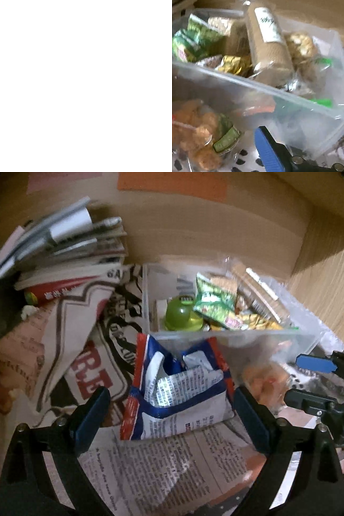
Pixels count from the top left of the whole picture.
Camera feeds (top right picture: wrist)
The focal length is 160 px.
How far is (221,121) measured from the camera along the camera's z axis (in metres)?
0.13

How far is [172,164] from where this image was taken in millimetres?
126

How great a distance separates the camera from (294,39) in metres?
0.19

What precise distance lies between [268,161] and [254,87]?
5.4 centimetres

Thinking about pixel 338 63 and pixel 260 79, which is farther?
pixel 338 63

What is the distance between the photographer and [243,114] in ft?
0.51

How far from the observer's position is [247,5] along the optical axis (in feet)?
0.63

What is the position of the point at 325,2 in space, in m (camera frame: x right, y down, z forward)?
(0.154, -0.166, 0.269)

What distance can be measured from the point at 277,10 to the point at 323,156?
28.2 cm

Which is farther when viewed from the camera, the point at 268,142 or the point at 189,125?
the point at 189,125

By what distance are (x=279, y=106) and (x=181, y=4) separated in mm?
273

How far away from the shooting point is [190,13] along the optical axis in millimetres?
241

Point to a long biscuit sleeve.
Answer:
(270, 44)

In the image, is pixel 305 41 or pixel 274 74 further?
pixel 305 41

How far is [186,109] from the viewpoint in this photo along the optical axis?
0.13 m

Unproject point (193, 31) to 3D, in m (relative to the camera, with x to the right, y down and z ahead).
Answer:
(-0.071, -0.064, 0.162)

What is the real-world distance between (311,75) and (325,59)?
53mm

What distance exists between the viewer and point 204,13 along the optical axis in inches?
10.40
